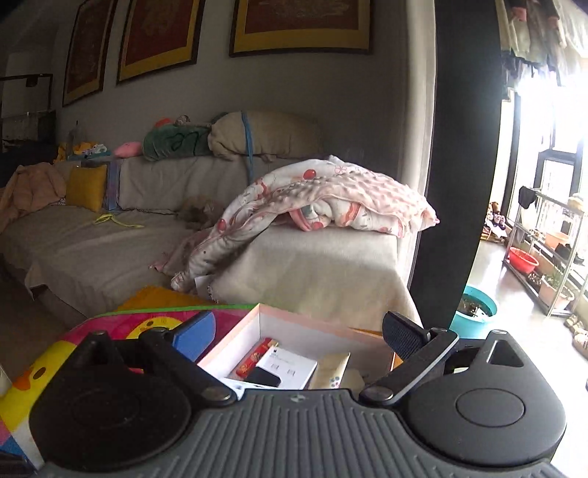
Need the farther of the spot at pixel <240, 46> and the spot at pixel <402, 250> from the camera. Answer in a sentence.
Of the two, the spot at pixel <240, 46> and the spot at pixel <402, 250>, the farther is the spot at pixel <240, 46>.

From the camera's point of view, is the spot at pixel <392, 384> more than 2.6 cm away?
Yes

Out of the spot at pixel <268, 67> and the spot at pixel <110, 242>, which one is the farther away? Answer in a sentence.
Of the two, the spot at pixel <268, 67> and the spot at pixel <110, 242>, the farther is the spot at pixel <268, 67>.

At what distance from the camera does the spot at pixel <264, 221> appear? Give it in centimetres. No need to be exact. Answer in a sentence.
The distance from the camera to the spot at pixel <264, 221> is 48 cm.

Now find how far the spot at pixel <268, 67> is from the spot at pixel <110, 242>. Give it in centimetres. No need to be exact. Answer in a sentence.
The straight-line distance between the spot at pixel <110, 242> and the spot at pixel <268, 67> is 102 cm.

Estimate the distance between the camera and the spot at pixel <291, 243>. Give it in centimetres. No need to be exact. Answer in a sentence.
The camera sees the spot at pixel <291, 243> at a depth of 44 cm.

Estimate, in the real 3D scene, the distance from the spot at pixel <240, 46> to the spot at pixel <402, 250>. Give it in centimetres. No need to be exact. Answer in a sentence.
The distance of the spot at pixel <240, 46> from the spot at pixel <402, 250> is about 121 cm.

